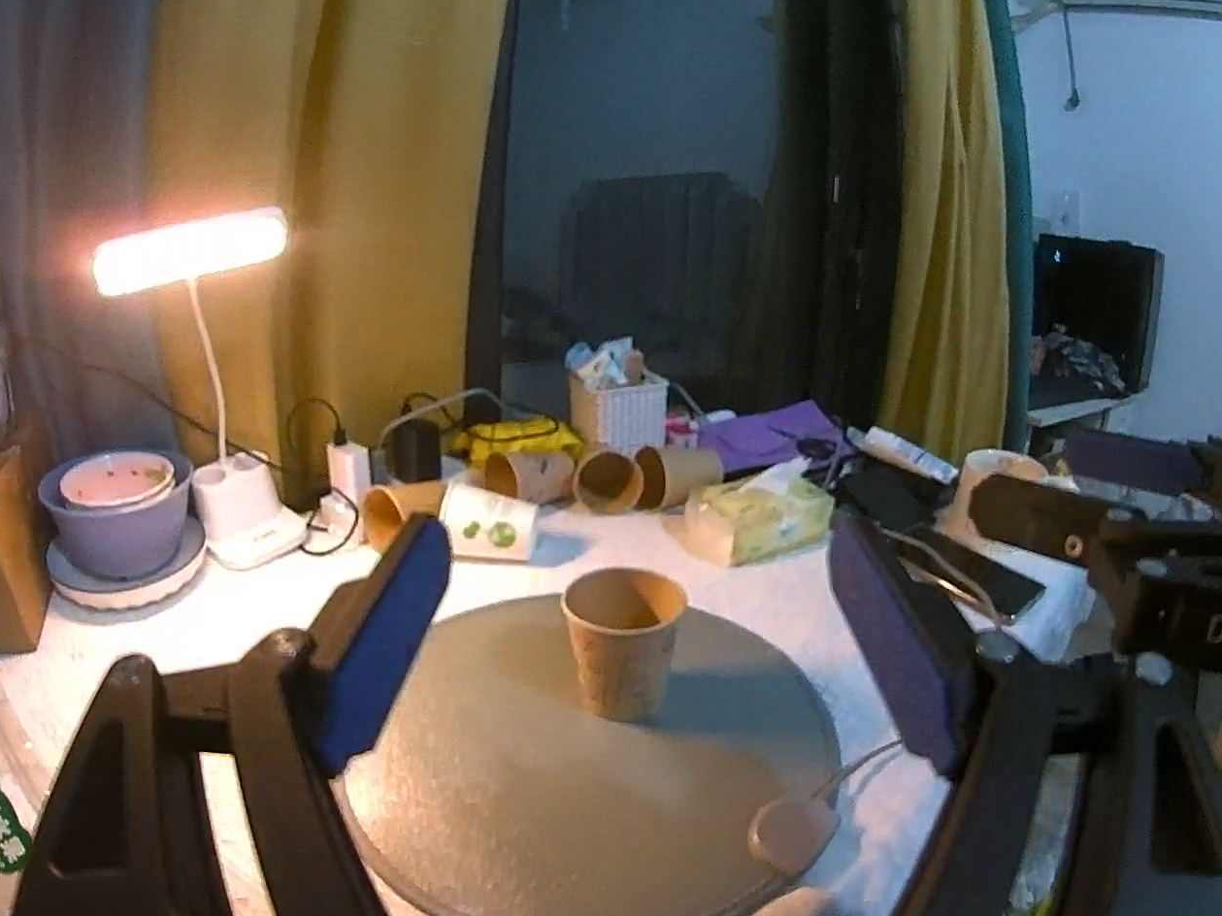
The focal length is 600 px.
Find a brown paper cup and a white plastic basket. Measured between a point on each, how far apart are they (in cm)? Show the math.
Brown paper cup: pixel (674, 472), depth ≈ 61.1 cm
White plastic basket: pixel (619, 419), depth ≈ 70.0 cm
Offset in the image plane ≈ 7.5 cm
Depth offset = 70.0 - 61.1 = 8.9 cm
Straight-line distance = √(offset in the image plane² + depth offset²) = √(7.5² + 8.9²) = 11.6 cm
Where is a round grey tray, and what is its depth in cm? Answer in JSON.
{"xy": [533, 822], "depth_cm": 24.2}
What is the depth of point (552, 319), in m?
0.842
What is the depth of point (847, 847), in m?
0.222
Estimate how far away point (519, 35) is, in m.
0.687
